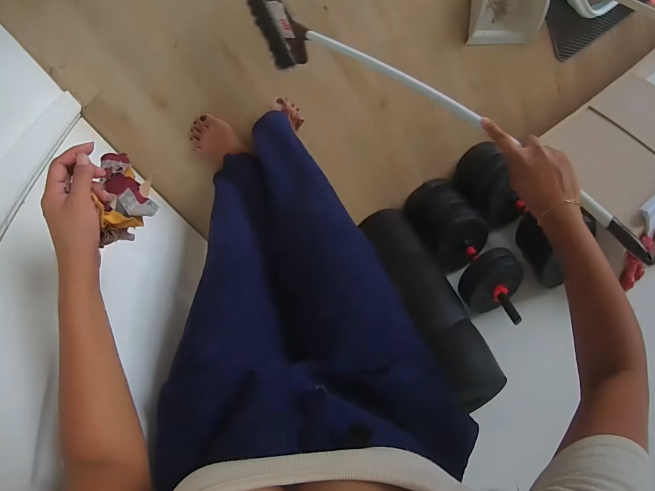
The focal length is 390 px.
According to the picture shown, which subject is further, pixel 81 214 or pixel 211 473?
pixel 81 214

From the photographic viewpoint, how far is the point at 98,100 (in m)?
0.71

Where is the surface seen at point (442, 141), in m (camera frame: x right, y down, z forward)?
(0.335, -0.288, 1.038)

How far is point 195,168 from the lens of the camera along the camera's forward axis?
2.967 ft

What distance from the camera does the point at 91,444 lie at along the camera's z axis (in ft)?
0.84

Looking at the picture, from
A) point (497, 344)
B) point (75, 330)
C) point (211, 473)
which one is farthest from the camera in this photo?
point (497, 344)

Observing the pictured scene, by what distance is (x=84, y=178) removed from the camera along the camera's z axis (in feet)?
1.01

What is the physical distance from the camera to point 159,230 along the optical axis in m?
0.80

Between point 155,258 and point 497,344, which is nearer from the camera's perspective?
point 155,258

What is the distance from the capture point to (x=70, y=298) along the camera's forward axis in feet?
0.96

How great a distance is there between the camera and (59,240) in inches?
11.42

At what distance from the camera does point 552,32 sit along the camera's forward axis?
2.991 ft

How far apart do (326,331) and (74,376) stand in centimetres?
28.8

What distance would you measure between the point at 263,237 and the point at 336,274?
0.482 feet

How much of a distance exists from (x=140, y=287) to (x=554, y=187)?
0.67 metres

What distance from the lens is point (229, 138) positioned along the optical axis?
0.85 metres

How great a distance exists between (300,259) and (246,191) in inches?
8.96

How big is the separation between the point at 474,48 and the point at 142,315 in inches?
40.16

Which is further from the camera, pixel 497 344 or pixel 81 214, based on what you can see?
pixel 497 344

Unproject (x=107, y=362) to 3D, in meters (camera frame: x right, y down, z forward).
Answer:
(-0.202, 0.114, 0.308)

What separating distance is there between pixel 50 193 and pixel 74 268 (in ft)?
0.26

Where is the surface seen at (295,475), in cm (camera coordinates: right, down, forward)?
(-1.4, 14.7, 21.3)

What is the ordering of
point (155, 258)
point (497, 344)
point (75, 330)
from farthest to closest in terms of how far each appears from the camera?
point (497, 344)
point (155, 258)
point (75, 330)
